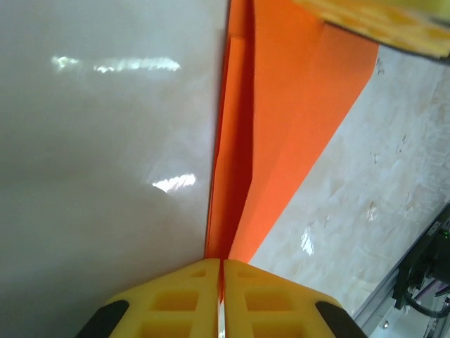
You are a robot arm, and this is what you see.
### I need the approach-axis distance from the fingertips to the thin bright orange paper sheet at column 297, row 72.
3.2 cm

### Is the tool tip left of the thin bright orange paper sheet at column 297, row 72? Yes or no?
Yes

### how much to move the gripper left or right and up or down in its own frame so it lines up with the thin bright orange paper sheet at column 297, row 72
Right by 2.6 cm; up by 6.1 cm

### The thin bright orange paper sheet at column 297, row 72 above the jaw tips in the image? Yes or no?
Yes

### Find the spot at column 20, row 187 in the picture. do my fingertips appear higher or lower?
Lower

